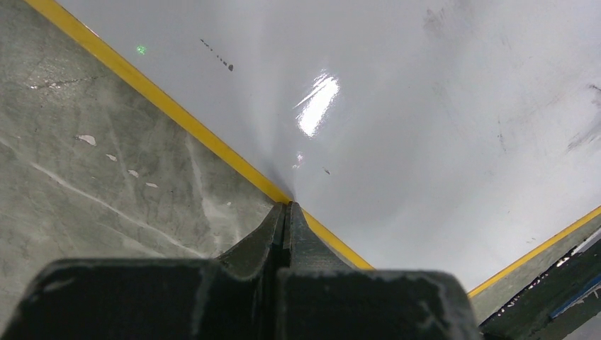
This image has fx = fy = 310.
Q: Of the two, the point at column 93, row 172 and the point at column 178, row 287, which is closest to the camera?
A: point at column 178, row 287
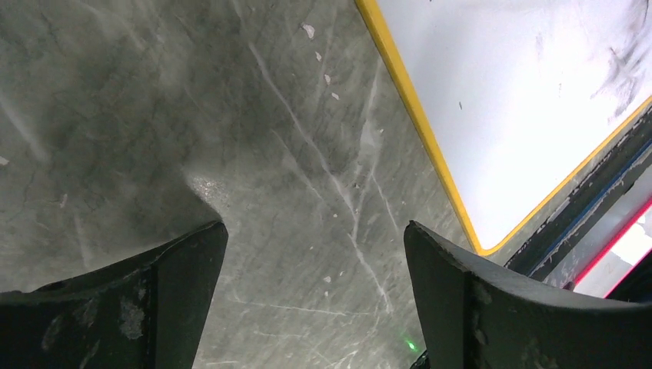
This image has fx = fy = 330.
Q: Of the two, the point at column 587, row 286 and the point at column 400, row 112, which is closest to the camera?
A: point at column 400, row 112
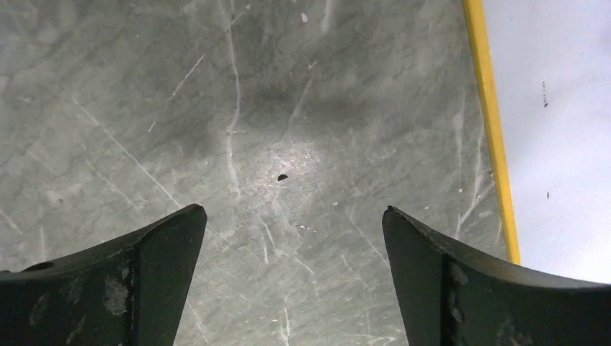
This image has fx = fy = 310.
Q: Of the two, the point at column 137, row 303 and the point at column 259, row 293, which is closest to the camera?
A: point at column 137, row 303
